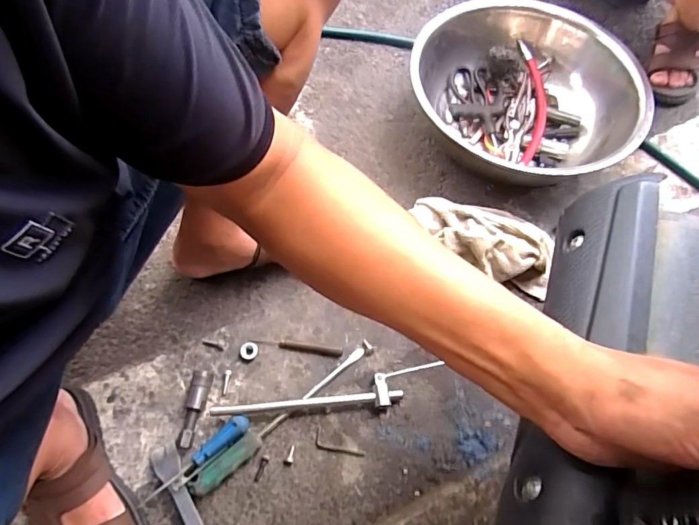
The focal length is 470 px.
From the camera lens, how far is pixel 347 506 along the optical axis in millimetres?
574

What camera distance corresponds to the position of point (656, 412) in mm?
215

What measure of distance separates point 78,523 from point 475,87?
879 mm

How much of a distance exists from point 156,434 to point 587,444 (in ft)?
1.72

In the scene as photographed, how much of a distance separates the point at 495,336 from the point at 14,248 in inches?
9.39

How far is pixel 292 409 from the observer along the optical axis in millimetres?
614

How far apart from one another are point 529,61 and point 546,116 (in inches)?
4.16

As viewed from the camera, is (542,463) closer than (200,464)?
Yes

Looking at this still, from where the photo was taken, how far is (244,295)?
0.69m

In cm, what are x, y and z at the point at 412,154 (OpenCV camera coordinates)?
(11.2, -19.3, 84.5)

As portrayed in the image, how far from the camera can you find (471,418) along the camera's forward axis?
0.62 m

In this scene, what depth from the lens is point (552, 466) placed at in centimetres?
29.3

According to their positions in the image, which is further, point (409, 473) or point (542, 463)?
point (409, 473)

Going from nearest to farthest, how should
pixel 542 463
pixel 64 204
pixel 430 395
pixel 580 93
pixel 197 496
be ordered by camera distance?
pixel 64 204 → pixel 542 463 → pixel 197 496 → pixel 430 395 → pixel 580 93

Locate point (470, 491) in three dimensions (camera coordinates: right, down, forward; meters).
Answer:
(0.139, 0.262, 0.544)

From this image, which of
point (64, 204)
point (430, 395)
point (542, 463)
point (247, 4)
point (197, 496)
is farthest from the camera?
point (430, 395)

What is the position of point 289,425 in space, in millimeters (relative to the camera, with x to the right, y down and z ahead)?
(-78, 212, 614)

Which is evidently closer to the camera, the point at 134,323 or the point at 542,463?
the point at 542,463

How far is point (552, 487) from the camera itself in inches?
11.27

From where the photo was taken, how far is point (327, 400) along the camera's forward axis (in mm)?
612

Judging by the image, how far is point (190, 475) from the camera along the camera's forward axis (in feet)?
1.84

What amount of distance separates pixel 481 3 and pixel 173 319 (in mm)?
732

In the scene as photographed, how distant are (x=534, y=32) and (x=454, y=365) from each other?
0.79 m
